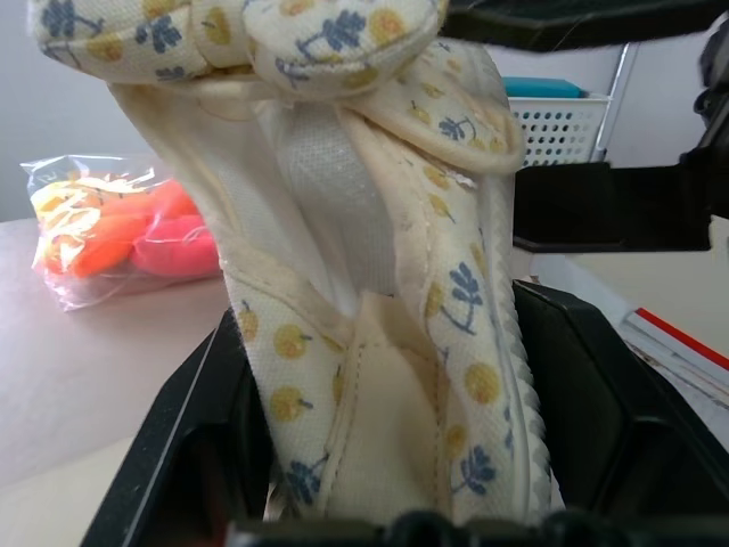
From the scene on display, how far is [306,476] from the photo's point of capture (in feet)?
0.197

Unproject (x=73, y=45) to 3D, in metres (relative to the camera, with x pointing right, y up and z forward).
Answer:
(-0.041, 0.033, 0.062)

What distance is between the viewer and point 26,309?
1.042 feet

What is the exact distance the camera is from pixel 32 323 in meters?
0.305

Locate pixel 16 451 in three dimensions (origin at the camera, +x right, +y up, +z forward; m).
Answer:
(-0.171, -0.086, 0.218)

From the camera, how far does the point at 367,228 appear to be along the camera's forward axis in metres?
0.077

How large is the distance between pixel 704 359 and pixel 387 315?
24.1 cm

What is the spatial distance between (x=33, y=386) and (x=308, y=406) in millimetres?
272

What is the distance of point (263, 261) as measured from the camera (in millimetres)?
70

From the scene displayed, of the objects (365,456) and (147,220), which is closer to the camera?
(365,456)

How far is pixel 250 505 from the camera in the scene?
0.062 metres

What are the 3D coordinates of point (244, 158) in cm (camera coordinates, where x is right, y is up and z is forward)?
(-2.0, 2.0, 7.6)

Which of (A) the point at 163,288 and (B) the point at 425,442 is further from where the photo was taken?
(A) the point at 163,288

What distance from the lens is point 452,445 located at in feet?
0.206

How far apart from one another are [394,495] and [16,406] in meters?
0.269

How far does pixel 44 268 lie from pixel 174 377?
0.374 meters

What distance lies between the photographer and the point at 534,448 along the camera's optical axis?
0.062 m

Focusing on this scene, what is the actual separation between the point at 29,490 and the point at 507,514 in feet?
0.762

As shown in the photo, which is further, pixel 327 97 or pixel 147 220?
pixel 147 220

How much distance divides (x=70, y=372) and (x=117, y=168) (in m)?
0.154

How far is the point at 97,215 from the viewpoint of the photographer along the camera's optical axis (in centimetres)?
31.2
